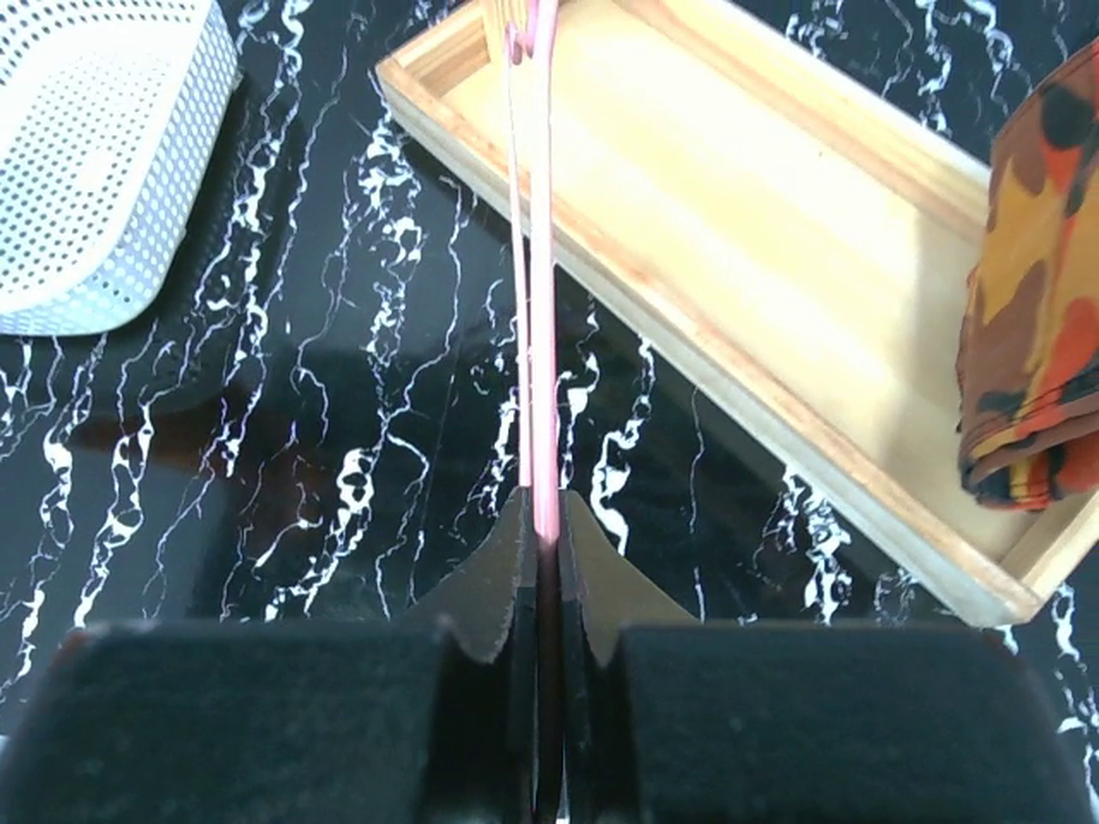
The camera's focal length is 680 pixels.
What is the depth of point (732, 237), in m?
0.494
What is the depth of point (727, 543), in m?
0.423
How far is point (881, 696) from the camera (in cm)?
3.1
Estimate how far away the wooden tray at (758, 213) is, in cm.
47.9
